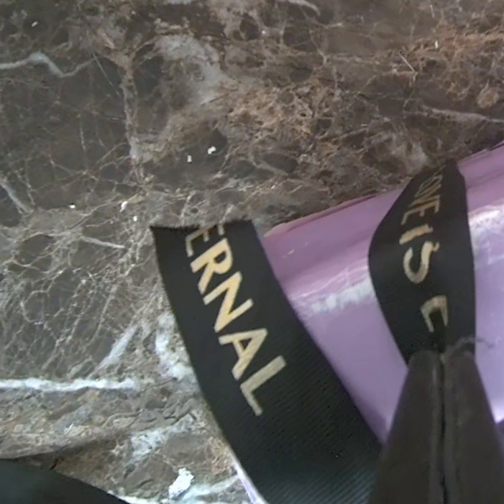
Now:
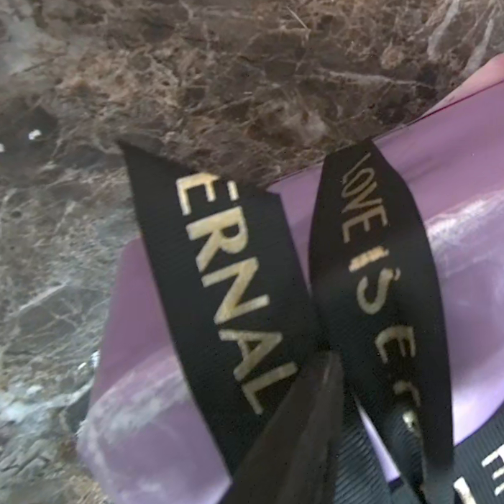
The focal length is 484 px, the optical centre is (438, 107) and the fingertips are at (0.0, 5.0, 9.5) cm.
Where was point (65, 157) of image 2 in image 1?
[230, 169]
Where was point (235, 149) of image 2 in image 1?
[351, 172]
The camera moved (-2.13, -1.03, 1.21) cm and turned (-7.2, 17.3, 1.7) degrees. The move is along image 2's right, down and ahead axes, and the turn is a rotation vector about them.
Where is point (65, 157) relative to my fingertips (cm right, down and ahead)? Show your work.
In image 1: (230, 169)
Lens distortion: small
Without the rotation = (230, 169) rotated by (7.2, -17.3, -1.7) degrees = (29, 124)
Parallax in x = 29 - 65 = -36 px
Pixels from centre = 29 - 438 = -409 px
Depth = (focal length * move right - pixels from centre * move ahead) / parallax = (484 * (-2.13) - (-409) * 1.21) / (-36) = (-1030.92 - (-494.89)) / (-36) = -536.03 / (-36) = 14.9 cm
Right of the camera = (x - centre x) * depth / focal length = (65 - 438) * 14.9 / 484 = -11.5 cm
Down from the camera = (y - centre y) * depth / focal length = (157 - 107) * 14.9 / 484 = 1.5 cm
Offset = (right, down, depth) - fingertips = (-11.5, 1.5, 14.9) - (0.0, 5.0, 9.5) = (-11.5, -3.5, 5.4) cm
Between the fingers? no
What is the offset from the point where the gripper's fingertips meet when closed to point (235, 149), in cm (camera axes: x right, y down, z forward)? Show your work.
In image 1: (351, 172)
Lens distortion: small
Without the rotation = (351, 172) rotated by (7.2, -17.3, -1.7) degrees = (189, 119)
Parallax in x = 189 - 235 = -46 px
Pixels from centre = 189 - 438 = -249 px
Depth = (focal length * move right - pixels from centre * move ahead) / parallax = (484 * (-2.13) - (-249) * 1.21) / (-46) = (-1030.92 - (-301.29)) / (-46) = -729.63 / (-46) = 15.9 cm
Right of the camera = (x - centre x) * depth / focal length = (235 - 438) * 15.9 / 484 = -6.7 cm
Down from the camera = (y - centre y) * depth / focal length = (149 - 107) * 15.9 / 484 = 1.4 cm
Offset = (right, down, depth) - fingertips = (-6.7, 1.4, 15.9) - (0.0, 5.0, 9.5) = (-6.7, -3.6, 6.4) cm
Between the fingers? no
